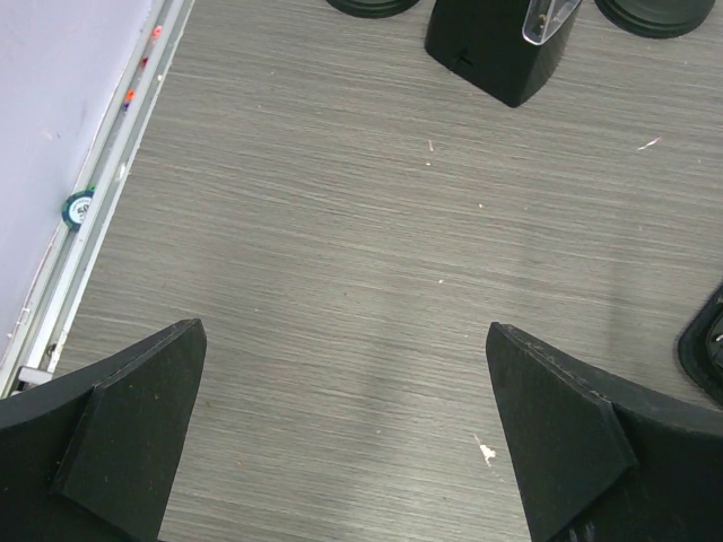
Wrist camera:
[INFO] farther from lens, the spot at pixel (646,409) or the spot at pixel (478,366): spot at pixel (478,366)
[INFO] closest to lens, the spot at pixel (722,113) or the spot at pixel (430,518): spot at pixel (430,518)
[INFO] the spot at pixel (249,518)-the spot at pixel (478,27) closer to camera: spot at pixel (249,518)
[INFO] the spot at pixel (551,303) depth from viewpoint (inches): 14.7
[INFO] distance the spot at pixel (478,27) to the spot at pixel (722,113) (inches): 9.1
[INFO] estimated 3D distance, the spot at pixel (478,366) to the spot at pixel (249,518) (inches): 7.6
